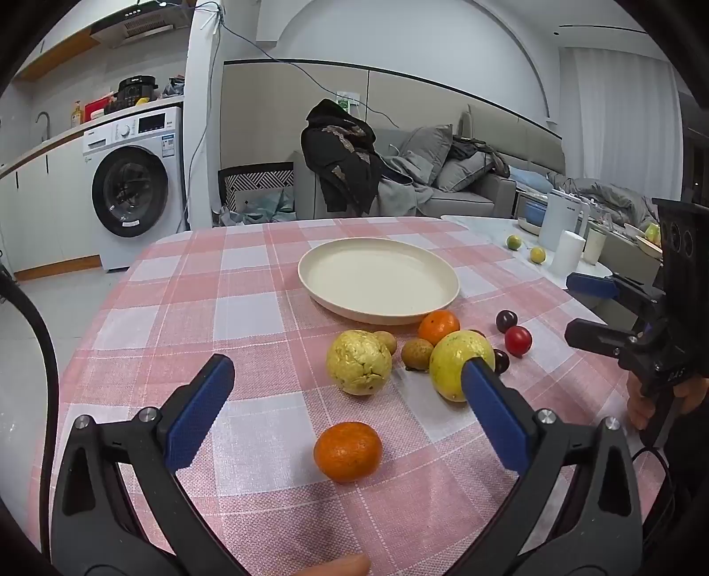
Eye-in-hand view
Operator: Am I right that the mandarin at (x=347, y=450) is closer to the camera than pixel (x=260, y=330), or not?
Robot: Yes
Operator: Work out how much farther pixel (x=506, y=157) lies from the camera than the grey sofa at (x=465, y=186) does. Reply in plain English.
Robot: By about 51.4 centimeters.
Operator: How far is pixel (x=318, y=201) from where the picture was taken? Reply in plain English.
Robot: 116.9 centimeters from the camera.
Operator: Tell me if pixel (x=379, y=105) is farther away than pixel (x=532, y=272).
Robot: Yes
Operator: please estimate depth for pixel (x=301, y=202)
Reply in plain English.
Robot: Somewhere near 150.7 centimeters.
